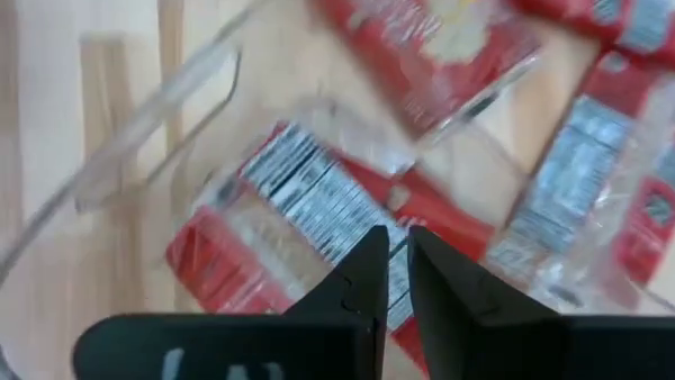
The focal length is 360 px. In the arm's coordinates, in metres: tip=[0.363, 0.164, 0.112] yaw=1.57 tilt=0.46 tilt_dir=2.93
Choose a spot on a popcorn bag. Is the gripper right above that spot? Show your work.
Popcorn bag: at (648, 14)
Spot straight below the gripper: (361, 224)
Error right in the picture ~ 0.194 m
Error up in the picture ~ 0.142 m
Picture right, in the arm's axes = (cos(yaw), sin(yaw)) = (cos(1.57), sin(1.57)) = (0.001, 1.000)
Picture up, in the arm's axes = (-sin(yaw), cos(yaw)) = (-1.000, 0.001)
Move = error right * picture right + error up * picture up = 0.194 * (0.001, 1.000) + 0.142 * (-1.000, 0.001) = (-0.142, 0.194) m
Goal = tip + move = (0.363, 0.164) + (-0.142, 0.194) = (0.221, 0.358) m
Length of the move = sqrt((-0.142)**2 + 0.194**2) = 0.240 m
Lined up (within 0.02 m)? 0.240 >= 0.02, so no
